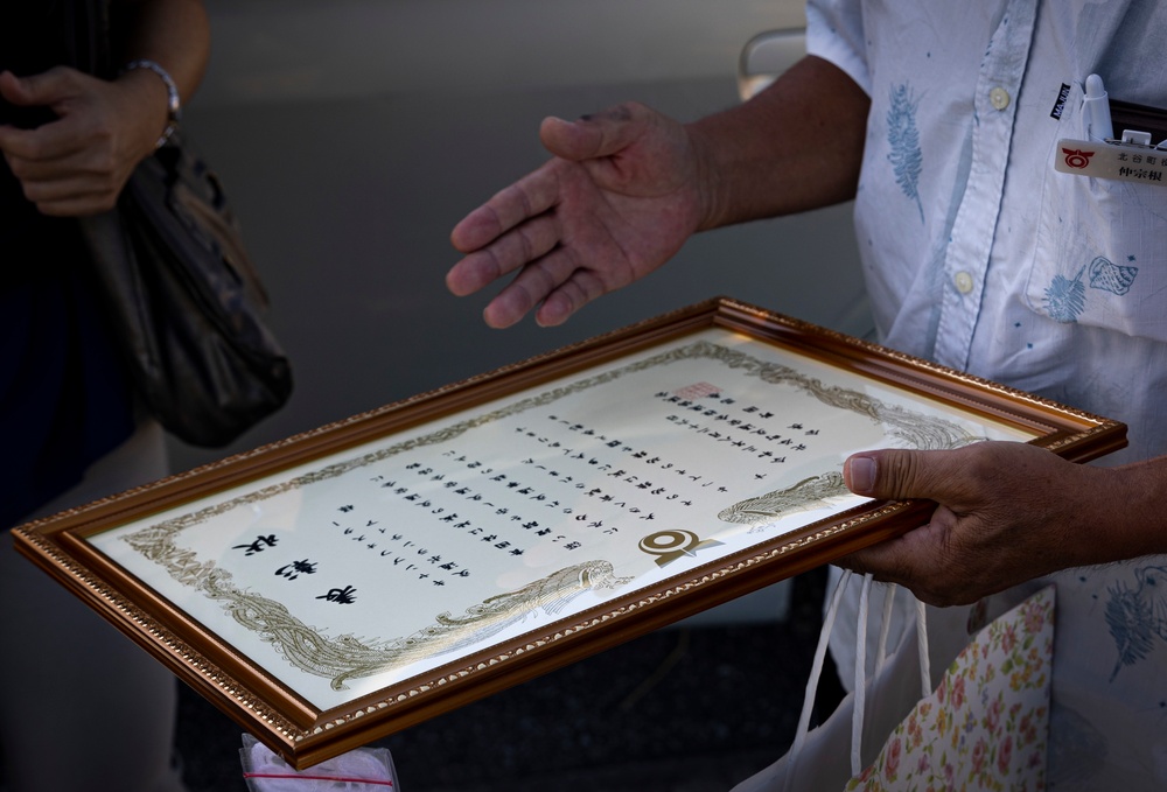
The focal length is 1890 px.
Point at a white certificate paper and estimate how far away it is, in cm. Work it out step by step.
Pixel: (522, 509)
Opposite edges: (158, 593), (1033, 432)
Size in the image = sqrt((1033 - 158)^2 + (593 - 432)^2) = 890 px
Actual size ≈ 48.3 cm
Distance from the camera = focal length * actual size / size in the image = 1890 * 48.3 / 890 = 102.6 cm
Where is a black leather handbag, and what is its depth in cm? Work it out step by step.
Pixel: (187, 300)
Opposite edges: (145, 160), (231, 440)
Size in the image = sqrt((231 - 145)^2 + (440 - 160)^2) = 293 px
Actual size ≈ 21.1 cm
Distance from the camera = focal length * actual size / size in the image = 1890 * 21.1 / 293 = 136.1 cm
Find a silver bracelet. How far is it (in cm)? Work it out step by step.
Pixel: (169, 97)
Opposite edges: (148, 61), (173, 133)
Size in the image = sqrt((173 - 148)^2 + (133 - 61)^2) = 76 px
Actual size ≈ 5.4 cm
Distance from the camera = focal length * actual size / size in the image = 1890 * 5.4 / 76 = 134.3 cm
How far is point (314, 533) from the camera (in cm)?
101.7
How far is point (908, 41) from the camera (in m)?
1.146
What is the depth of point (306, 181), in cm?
161.9
